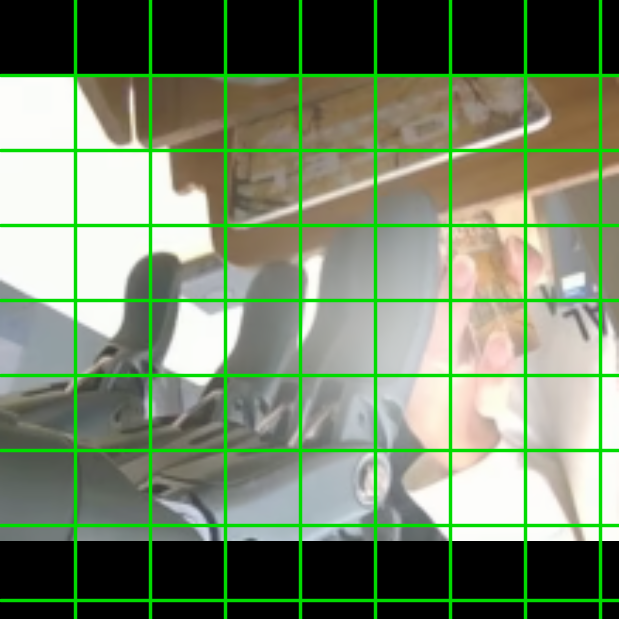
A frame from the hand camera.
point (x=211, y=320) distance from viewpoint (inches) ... 21.6
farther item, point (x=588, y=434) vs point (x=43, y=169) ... point (x=588, y=434)
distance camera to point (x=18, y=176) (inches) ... 14.5
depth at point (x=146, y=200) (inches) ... 16.0
